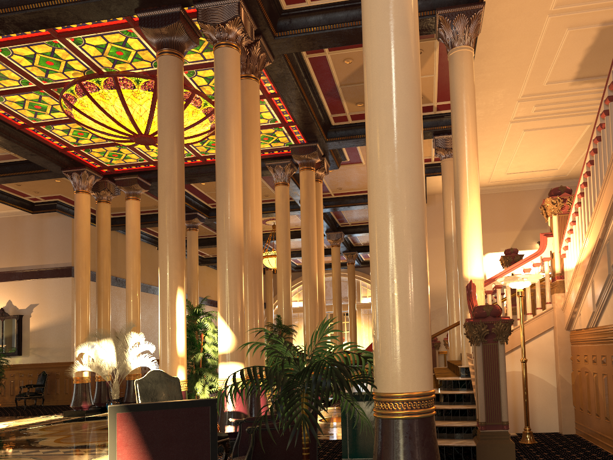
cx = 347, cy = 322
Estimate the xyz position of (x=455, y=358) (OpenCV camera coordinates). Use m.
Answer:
(2.34, 0.77, 11.26)

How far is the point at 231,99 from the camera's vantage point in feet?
22.7

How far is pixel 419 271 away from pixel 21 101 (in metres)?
10.2

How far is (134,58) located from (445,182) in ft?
21.4

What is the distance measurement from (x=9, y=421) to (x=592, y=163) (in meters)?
12.4

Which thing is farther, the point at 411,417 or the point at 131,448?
the point at 131,448

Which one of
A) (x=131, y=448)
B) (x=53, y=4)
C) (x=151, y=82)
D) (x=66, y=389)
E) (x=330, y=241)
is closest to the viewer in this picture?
(x=131, y=448)

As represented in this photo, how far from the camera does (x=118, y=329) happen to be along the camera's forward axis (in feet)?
61.6

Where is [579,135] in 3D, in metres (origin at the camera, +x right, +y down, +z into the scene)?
(5.65, -4.63, 12.85)

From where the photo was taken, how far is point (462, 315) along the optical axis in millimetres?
7151

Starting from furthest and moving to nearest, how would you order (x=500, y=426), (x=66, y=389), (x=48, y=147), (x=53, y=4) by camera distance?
(x=66, y=389) → (x=48, y=147) → (x=53, y=4) → (x=500, y=426)

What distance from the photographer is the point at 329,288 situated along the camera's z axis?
1138 inches

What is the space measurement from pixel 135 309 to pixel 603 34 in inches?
449

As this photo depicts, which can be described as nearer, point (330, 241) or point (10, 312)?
point (10, 312)

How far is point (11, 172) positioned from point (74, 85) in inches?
198

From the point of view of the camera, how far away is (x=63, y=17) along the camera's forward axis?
7072 millimetres

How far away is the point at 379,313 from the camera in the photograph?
3.02 m

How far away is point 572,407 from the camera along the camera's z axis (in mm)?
6763

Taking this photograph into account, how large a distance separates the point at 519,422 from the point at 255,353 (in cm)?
380

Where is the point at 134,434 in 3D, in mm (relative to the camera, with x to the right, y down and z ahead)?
(-1283, 677, 3156)

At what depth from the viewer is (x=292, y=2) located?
7.43m

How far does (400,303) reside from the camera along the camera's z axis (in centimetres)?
296

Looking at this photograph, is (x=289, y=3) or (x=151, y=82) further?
(x=151, y=82)
